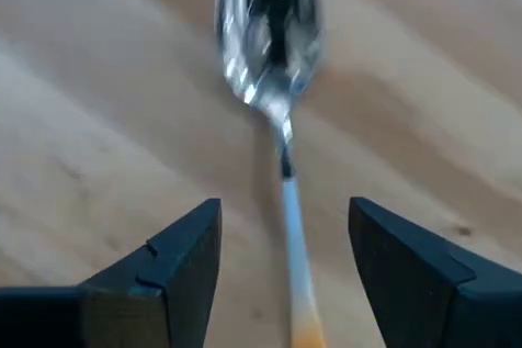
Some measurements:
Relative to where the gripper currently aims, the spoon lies 1 centimeter to the left and 6 centimeters up.
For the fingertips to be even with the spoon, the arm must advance 3 centimeters.
